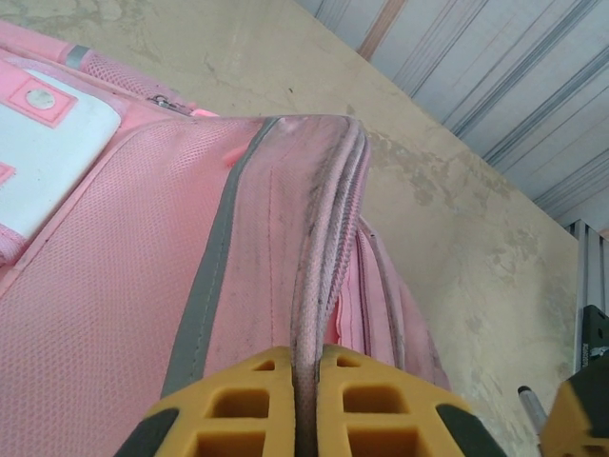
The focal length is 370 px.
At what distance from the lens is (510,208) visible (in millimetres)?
545

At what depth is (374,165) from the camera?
45.6 centimetres

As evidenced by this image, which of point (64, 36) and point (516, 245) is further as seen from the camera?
point (516, 245)

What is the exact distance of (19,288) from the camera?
0.178m

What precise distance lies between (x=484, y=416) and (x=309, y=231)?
0.312m

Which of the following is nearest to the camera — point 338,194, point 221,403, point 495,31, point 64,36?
point 221,403

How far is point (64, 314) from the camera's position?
0.180 meters

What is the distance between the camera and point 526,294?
439 mm

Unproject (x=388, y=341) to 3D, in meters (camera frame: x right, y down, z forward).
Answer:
(0.050, 0.065, 0.209)

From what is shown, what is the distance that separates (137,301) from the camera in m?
0.194

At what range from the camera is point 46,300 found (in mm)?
180

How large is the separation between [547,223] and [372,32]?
0.432 metres

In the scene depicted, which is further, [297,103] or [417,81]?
[417,81]

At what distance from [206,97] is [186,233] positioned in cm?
22.7

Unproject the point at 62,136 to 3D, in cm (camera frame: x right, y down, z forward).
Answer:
(-14.1, -5.3, 21.7)

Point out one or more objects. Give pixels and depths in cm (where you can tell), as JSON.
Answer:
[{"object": "student bag", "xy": [143, 285], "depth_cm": 19.8}, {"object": "white panel", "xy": [48, 152], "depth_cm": 21.0}, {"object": "grey strip", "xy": [204, 285]}]

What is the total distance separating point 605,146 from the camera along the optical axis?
0.555 meters

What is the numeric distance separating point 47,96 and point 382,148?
37.2 centimetres
